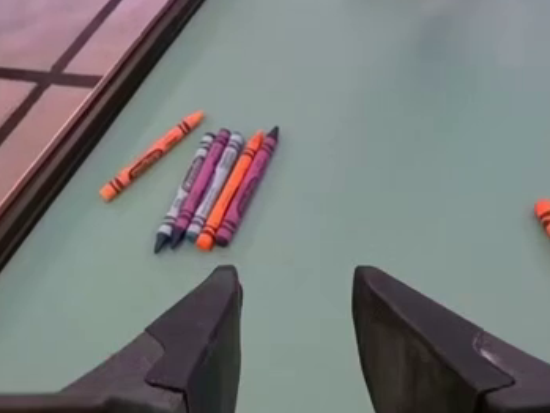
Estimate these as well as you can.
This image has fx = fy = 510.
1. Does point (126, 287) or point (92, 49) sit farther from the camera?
Probably point (92, 49).
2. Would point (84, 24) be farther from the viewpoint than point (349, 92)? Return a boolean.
true
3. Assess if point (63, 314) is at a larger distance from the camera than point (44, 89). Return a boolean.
false
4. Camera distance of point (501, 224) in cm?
It's 26.8 cm away.
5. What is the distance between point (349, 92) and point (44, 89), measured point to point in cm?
approx 187.2 cm
